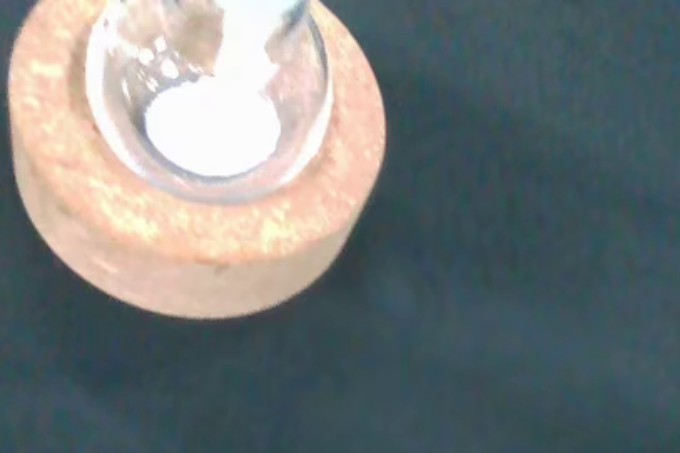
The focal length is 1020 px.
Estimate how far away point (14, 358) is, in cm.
21.3
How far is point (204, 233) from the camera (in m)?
0.204
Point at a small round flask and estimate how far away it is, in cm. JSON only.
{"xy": [209, 94], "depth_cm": 20.6}
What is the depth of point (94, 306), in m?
0.222
